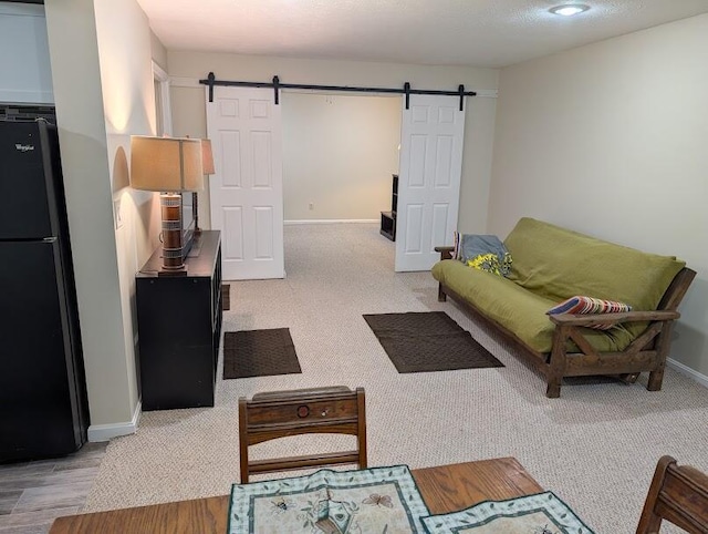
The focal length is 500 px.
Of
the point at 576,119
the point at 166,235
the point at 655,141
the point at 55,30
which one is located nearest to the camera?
the point at 55,30

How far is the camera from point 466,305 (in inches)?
165

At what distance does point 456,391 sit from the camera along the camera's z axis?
3.19 m

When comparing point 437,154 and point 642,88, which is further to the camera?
point 437,154

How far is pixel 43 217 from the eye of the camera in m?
2.19

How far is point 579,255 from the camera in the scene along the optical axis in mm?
3840

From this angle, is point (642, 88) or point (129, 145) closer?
point (129, 145)

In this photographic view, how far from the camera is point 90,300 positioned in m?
2.46

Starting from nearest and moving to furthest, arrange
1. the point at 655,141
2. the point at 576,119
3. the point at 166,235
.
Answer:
the point at 166,235
the point at 655,141
the point at 576,119

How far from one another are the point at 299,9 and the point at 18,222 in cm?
217

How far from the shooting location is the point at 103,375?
2.55m

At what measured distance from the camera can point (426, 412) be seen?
2.92 meters

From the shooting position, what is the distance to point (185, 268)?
113 inches

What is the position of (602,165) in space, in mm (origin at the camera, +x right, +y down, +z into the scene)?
(2055, -838, 4164)

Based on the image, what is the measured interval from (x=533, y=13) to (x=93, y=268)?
3.07 meters

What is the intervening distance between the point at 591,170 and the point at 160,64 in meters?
3.91

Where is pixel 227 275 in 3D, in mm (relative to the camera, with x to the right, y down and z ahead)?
(-1389, 91, 5520)

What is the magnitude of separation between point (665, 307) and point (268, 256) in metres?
3.78

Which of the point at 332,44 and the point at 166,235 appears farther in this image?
the point at 332,44

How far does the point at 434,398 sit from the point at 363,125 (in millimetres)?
6773

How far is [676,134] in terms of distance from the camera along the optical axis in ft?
11.4

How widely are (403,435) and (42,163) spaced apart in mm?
2141

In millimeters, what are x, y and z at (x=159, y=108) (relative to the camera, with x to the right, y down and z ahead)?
(-1897, -1551, 4918)
